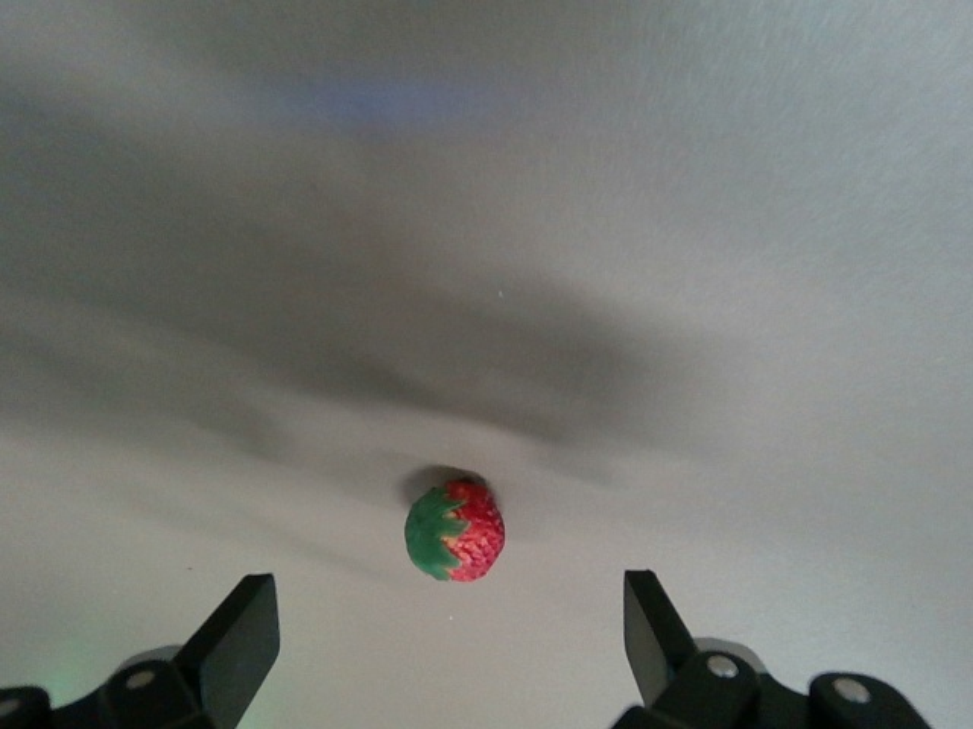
Edge to edge, the strawberry spans 3.2 cm.
The camera sees the strawberry at a depth of 19.0 cm.
